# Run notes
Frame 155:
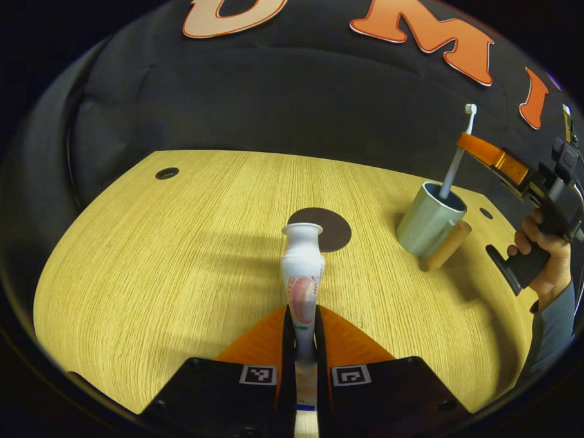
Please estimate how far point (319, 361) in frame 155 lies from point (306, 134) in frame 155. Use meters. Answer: 0.537m
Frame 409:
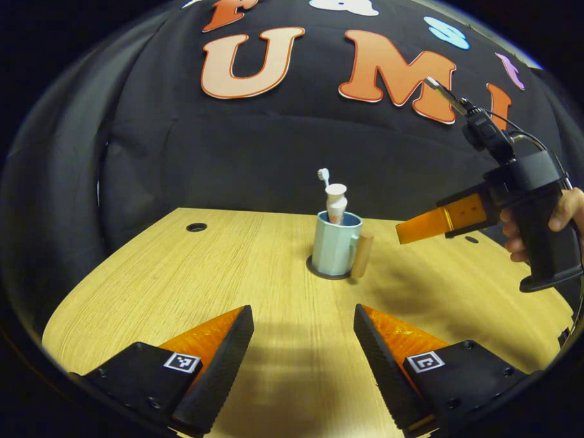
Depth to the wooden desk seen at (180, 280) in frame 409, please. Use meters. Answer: 0.327m
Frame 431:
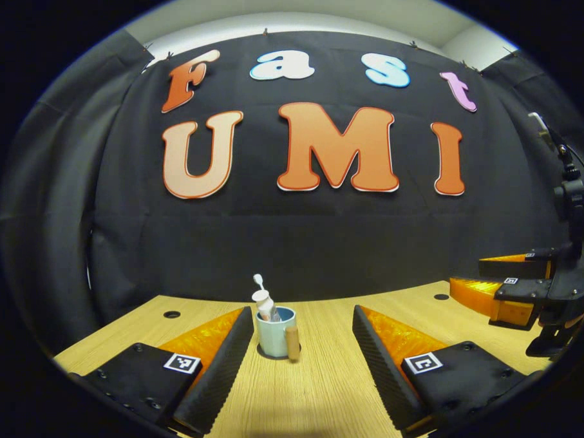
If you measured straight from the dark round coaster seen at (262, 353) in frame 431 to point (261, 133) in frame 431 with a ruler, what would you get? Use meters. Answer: 0.695m
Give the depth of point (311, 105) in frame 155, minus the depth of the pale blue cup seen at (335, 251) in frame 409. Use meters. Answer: 0.082m
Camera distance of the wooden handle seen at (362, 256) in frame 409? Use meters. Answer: 0.320m
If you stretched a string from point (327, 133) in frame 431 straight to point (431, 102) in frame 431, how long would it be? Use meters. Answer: 0.568m
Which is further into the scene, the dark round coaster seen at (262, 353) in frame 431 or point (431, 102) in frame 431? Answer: Point (431, 102) in frame 431
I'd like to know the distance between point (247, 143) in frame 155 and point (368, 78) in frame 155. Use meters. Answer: 0.374m
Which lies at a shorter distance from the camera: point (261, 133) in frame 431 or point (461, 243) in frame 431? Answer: Point (261, 133) in frame 431
